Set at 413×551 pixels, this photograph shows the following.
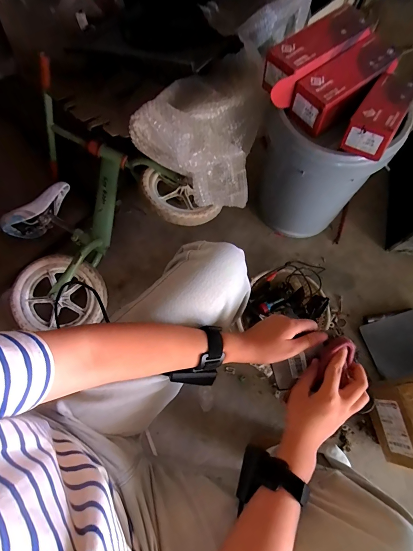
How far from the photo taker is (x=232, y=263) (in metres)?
0.418

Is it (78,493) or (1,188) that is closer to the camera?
(78,493)

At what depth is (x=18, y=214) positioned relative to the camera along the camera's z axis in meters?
0.837

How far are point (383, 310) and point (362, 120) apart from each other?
22.00 inches

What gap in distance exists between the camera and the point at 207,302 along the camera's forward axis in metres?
0.405

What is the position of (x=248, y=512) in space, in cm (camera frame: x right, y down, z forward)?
(5.1, 28.7, 32.6)

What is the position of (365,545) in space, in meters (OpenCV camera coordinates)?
(0.182, 0.311, 0.307)

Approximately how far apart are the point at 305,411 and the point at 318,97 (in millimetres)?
589

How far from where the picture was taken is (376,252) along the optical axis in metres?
0.953

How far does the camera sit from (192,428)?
2.514 feet

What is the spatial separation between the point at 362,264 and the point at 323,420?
27.99 inches

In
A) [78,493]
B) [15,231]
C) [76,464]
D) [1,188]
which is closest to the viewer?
[78,493]

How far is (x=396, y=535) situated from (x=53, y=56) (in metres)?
1.276

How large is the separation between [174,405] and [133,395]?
0.429 m

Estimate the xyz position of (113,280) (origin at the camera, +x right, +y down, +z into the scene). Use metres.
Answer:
(-0.299, 0.019, 0.923)

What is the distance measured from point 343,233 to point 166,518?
90.7 centimetres

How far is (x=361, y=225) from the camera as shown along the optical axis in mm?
994

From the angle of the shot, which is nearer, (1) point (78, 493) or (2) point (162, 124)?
(1) point (78, 493)

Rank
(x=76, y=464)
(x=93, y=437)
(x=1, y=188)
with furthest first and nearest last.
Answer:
(x=1, y=188) > (x=93, y=437) > (x=76, y=464)

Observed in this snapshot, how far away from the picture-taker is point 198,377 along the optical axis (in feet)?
1.356

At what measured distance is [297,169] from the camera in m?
0.699

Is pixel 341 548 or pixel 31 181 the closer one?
pixel 341 548

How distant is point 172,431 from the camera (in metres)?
0.764
